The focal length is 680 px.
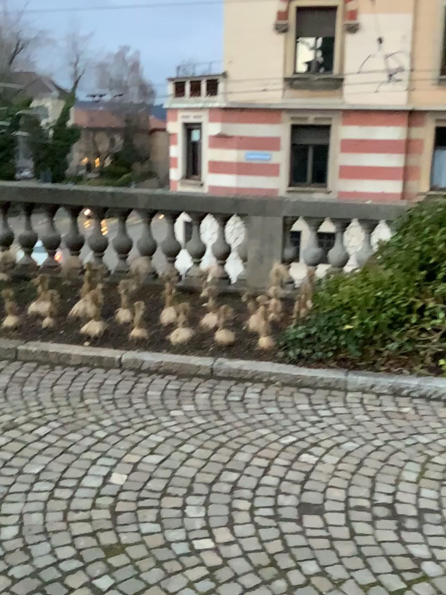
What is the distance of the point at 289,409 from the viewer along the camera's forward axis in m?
4.21

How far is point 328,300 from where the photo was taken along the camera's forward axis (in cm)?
488

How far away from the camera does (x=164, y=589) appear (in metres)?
2.49

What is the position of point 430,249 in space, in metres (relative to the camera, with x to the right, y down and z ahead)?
(1.47, -0.34, 4.73)

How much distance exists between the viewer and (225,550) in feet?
8.96

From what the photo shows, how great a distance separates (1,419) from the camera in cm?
398

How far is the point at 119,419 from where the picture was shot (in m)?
4.01

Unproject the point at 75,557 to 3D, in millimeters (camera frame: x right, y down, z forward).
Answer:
(-572, 1007, 2671)

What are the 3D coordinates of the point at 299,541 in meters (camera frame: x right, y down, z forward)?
(0.32, 1.01, 2.81)

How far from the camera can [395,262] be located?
189 inches

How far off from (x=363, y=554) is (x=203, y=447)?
1.19m

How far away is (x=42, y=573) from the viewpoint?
2570 millimetres

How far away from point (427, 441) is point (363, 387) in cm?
87

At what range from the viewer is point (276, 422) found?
13.2ft
